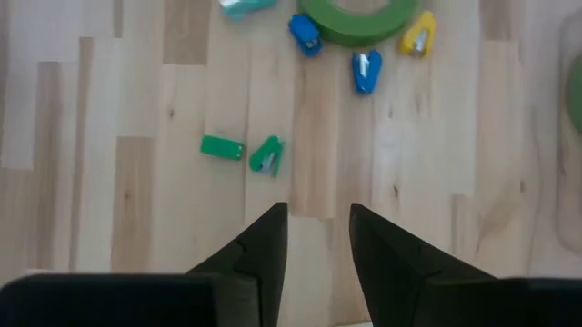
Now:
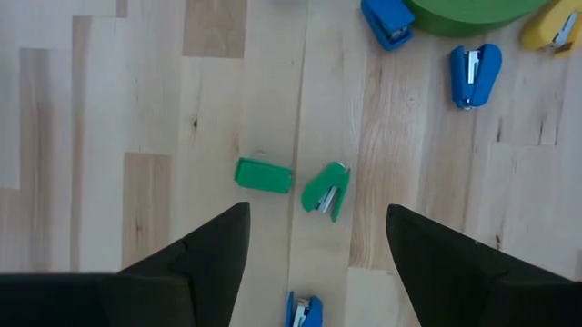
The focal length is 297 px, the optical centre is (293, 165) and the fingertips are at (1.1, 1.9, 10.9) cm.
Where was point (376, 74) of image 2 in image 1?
[301, 74]
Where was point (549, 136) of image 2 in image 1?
[424, 113]
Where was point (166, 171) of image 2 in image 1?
[150, 149]
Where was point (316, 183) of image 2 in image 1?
[260, 151]
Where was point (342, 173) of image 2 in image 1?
[278, 142]
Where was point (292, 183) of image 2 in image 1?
[243, 152]
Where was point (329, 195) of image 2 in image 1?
[269, 158]
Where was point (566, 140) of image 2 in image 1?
[436, 114]
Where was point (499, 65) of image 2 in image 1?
[380, 64]
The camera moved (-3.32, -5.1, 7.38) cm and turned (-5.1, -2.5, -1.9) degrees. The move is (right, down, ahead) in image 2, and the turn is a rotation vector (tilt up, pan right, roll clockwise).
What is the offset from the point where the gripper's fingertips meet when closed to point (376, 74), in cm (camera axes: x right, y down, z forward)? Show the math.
Match in image 1: (301, 74)
Lens distortion: small
Without the rotation = (301, 74) rotated by (5.1, 2.5, 1.9) degrees = (318, 44)
Shift in x = 318 - 376 = -58 px
Pixels from centre = 318 - 293 = 25 px
Depth = (focal length * move right - pixels from centre * move ahead) / shift = (297 * (-3.32) - 25 * 7.38) / (-58) = (-986.04 - 184.5) / (-58) = -1170.54 / (-58) = 20.2 cm
Right of the camera = (x - centre x) * depth / focal length = (376 - 293) * 20.2 / 297 = 5.6 cm
Down from the camera = (y - centre y) * depth / focal length = (74 - 165) * 20.2 / 297 = -6.2 cm
From the fingertips = (right, down, depth) - fingertips = (5.6, -6.2, 20.2) - (1.1, 1.9, 10.9) = (4.5, -8.1, 9.3) cm
Would the fingertips close on that exact spot? no
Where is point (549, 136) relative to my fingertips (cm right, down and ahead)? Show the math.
Match in image 1: (424, 113)
Lens distortion: small
Without the rotation = (424, 113) rotated by (5.1, 2.5, 1.9) degrees = (445, 89)
Shift in x = 445 - 549 = -104 px
Pixels from centre = 445 - 293 = 152 px
Depth = (focal length * move right - pixels from centre * move ahead) / shift = (297 * (-3.32) - 152 * 7.38) / (-104) = (-986.04 - 1121.76) / (-104) = -2107.8 / (-104) = 20.3 cm
Right of the camera ≈ 17.8 cm
Down from the camera ≈ -2.0 cm
From the fingertips = (right, down, depth) - fingertips = (17.8, -2.0, 20.3) - (1.1, 1.9, 10.9) = (16.7, -3.9, 9.4) cm
Would the fingertips close on that exact spot? no
